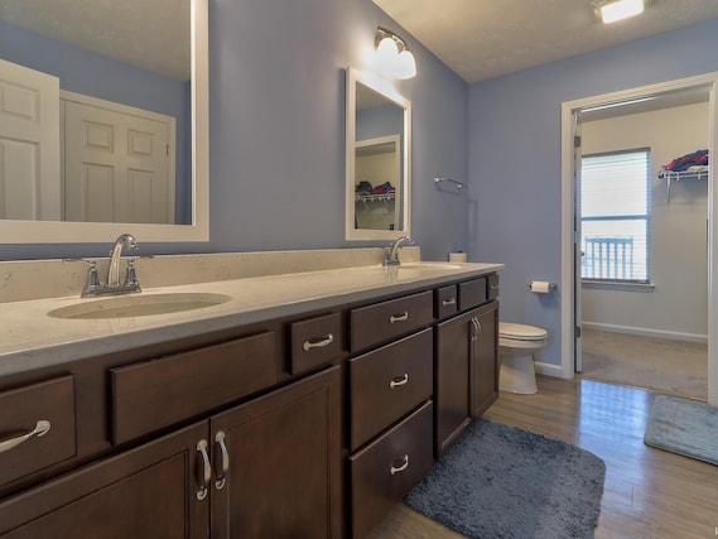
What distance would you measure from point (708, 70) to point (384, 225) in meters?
2.19

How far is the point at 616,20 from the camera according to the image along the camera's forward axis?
2.42 metres

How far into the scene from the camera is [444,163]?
3.00 m

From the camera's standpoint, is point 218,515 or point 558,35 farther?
point 558,35

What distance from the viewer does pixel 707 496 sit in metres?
1.64

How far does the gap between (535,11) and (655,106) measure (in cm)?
249

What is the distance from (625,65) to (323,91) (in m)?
2.21

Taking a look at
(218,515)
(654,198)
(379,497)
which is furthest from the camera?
(654,198)

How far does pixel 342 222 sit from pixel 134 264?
1075 mm

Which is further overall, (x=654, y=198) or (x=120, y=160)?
(x=654, y=198)

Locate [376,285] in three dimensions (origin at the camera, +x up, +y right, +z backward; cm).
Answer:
(-5, 5, -126)

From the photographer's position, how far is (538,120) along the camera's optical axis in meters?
3.06

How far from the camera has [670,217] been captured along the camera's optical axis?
407 centimetres

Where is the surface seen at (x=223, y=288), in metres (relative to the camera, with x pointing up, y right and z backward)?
(-0.06, -0.42, -1.21)

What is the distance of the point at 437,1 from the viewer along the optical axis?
7.21 ft

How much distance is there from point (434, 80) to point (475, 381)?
2.09m

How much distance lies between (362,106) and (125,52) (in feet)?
3.93

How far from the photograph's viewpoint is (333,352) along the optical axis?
1088 mm

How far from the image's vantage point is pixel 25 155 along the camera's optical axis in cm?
97

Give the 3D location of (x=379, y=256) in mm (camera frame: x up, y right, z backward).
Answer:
(70, 109, -2216)

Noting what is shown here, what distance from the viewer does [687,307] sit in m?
4.03

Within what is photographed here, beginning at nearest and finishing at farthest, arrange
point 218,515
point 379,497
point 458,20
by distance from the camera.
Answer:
point 218,515 < point 379,497 < point 458,20

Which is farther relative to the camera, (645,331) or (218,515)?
(645,331)
